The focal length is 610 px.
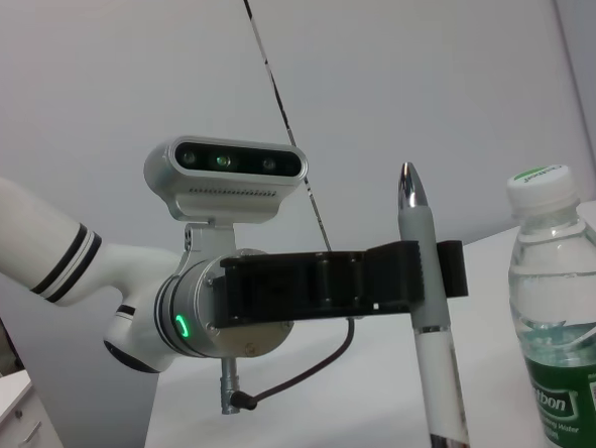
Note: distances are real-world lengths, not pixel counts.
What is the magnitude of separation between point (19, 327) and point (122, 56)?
0.378 m

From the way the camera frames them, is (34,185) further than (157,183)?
Yes

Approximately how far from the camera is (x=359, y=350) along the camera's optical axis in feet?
1.935

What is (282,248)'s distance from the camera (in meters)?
0.810

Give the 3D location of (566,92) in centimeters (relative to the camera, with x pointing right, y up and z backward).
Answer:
(33.4, 16.4, -76.9)

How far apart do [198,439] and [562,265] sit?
13.80 inches

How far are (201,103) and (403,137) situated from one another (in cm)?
25.9

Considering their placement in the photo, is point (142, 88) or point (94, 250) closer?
point (94, 250)

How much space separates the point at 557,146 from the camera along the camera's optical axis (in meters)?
0.783

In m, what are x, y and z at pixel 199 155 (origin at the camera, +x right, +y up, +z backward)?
(-0.051, 0.035, -0.319)

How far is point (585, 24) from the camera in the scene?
0.703 meters

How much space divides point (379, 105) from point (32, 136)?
1.416 ft

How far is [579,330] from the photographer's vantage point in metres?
0.308

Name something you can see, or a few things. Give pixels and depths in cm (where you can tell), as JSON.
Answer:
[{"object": "bottle", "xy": [566, 322], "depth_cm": 31.0}, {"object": "pen", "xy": [431, 331]}]

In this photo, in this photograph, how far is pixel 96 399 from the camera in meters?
0.834

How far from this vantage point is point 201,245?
35.0 cm

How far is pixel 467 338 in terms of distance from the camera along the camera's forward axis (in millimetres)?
546

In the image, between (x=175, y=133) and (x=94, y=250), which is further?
(x=175, y=133)
